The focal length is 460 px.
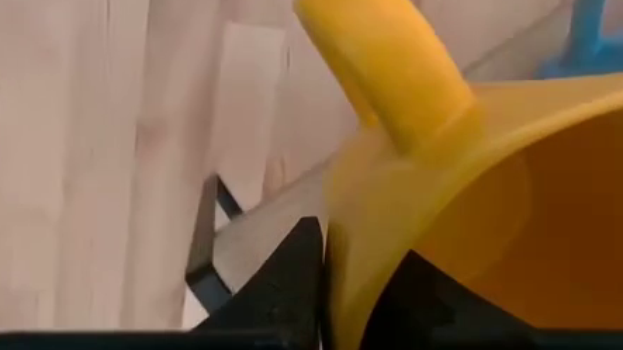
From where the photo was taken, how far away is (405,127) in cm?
7.9

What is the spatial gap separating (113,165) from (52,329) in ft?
0.431

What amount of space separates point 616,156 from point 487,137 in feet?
0.195

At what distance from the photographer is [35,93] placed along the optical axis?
0.293m

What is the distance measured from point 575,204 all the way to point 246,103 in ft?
0.772

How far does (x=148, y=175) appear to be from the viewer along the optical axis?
317 millimetres

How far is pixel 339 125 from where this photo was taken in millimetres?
336

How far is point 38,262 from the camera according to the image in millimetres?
315

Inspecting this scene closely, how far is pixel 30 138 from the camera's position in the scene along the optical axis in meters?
0.298

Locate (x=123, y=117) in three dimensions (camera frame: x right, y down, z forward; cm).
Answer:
(-12.9, -4.0, 30.6)

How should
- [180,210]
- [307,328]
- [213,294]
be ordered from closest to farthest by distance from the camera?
1. [307,328]
2. [213,294]
3. [180,210]

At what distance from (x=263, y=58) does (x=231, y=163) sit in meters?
0.078

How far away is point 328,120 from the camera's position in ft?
1.094

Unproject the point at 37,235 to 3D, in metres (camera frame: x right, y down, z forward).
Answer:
(-0.192, 0.042, 0.312)

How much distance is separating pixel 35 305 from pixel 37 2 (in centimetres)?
21.0

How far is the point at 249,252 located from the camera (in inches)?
7.40

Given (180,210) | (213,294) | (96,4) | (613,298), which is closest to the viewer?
(613,298)

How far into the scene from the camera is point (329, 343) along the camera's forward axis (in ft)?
0.252

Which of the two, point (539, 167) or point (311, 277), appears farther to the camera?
point (539, 167)

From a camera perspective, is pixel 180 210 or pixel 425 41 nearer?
pixel 425 41

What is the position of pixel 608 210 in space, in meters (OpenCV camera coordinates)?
(0.075, 0.009, 0.118)

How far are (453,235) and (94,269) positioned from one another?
274mm
